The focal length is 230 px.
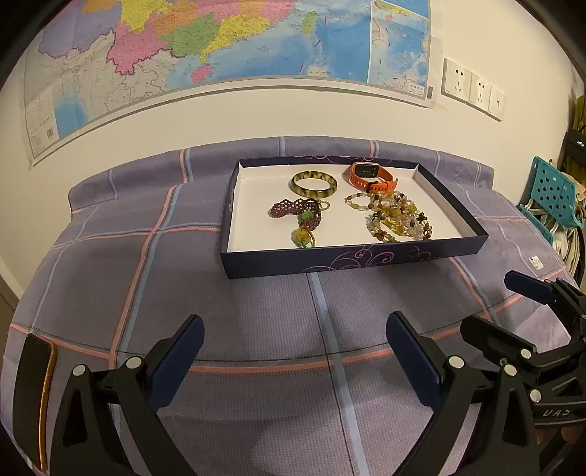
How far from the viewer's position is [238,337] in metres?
0.151

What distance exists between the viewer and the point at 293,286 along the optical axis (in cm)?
18.6

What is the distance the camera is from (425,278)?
0.192 meters

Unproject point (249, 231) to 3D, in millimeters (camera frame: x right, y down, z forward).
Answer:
(-46, -23, 231)

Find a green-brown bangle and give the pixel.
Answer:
[314, 185]

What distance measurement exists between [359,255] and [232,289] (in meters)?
0.112

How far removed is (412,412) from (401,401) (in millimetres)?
13

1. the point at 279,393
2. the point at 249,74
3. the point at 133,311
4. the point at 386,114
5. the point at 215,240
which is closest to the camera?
the point at 279,393

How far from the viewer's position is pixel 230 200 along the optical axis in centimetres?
23.3

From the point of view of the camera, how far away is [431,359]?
2.59 inches

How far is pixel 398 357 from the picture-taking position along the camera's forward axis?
92 mm

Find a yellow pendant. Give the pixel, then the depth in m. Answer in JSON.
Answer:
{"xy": [302, 236], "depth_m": 0.215}

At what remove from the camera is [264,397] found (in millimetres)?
121

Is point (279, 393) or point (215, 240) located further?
point (215, 240)

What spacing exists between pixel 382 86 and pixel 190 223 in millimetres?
393

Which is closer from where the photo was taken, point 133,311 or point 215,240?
point 133,311

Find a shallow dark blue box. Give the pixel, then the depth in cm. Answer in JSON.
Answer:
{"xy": [352, 258], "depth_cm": 18.9}

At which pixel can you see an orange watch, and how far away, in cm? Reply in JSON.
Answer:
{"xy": [370, 173], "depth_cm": 31.9}

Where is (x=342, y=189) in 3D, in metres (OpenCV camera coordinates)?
(0.066, -0.087, 0.295)

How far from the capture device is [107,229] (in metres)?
0.232

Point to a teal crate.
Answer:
(553,194)

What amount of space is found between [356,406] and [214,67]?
1.475 feet

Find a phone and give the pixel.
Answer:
[35, 399]
